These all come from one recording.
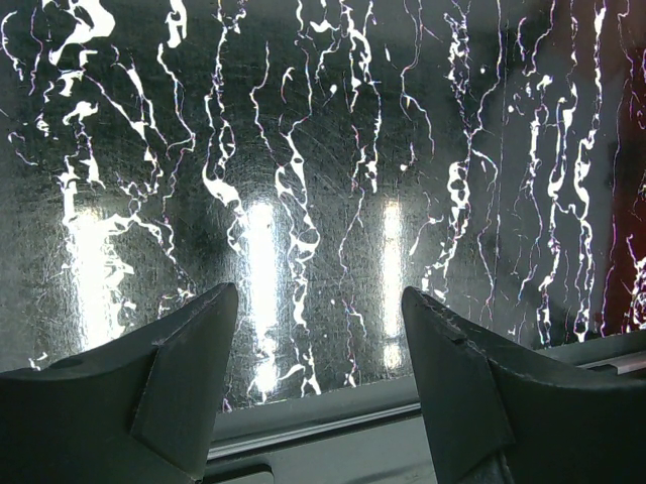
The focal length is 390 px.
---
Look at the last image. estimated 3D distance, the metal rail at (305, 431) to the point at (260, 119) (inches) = 10
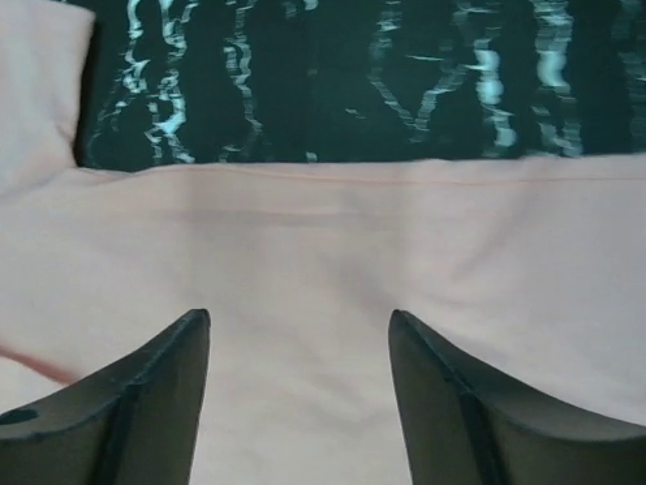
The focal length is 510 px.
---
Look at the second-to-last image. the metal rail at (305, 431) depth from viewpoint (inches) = 14
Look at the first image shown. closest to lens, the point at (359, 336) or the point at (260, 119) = point at (260, 119)
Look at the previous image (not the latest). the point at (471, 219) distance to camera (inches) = 15
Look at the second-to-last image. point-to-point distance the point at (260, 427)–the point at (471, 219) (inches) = 11
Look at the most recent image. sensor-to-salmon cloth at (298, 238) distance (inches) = 10
